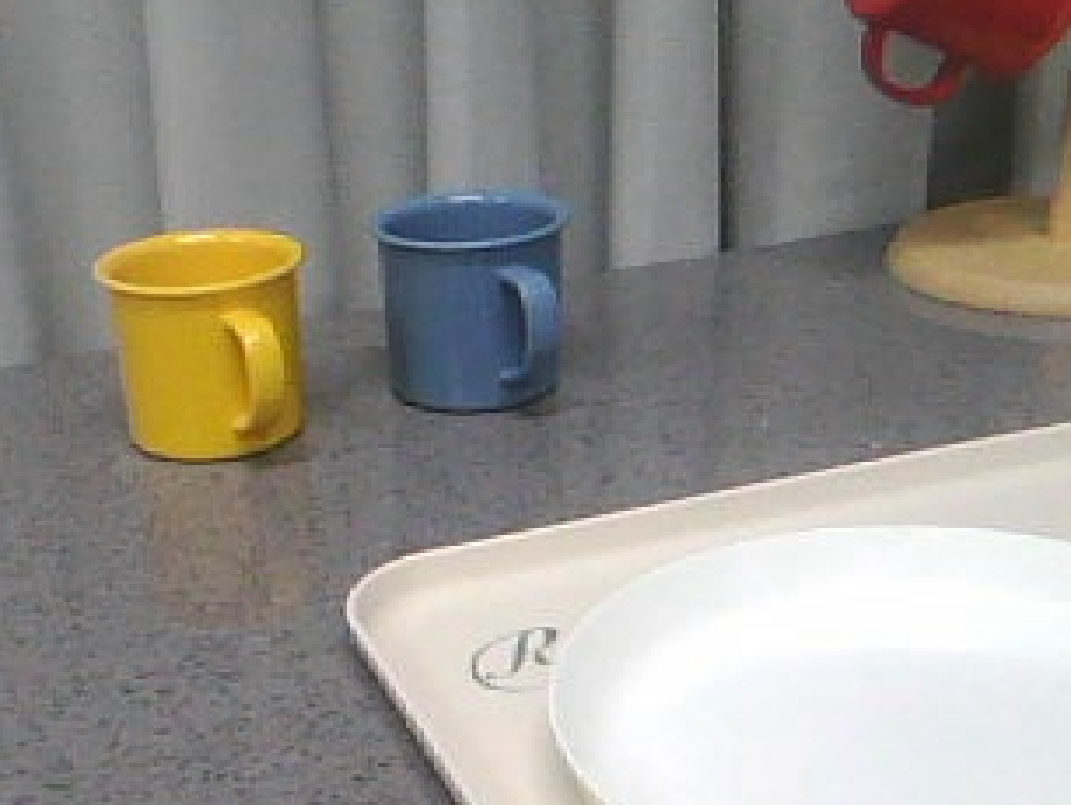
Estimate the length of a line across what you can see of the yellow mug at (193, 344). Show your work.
True span: about 6.5 cm
Edge pixels: (120, 344), (299, 344)
Span in the image = 299 - 120 = 179 px
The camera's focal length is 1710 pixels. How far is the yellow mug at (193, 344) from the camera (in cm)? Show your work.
Depth = focal length * true span / span in the image = 1710 * 6.5 / 179 = 62.1 cm
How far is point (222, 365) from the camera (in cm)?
61.4
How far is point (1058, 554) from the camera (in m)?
0.471
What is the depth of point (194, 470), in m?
0.629
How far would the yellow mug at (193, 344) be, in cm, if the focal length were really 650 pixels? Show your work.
Depth = focal length * true span / span in the image = 650 * 6.5 / 179 = 23.6 cm
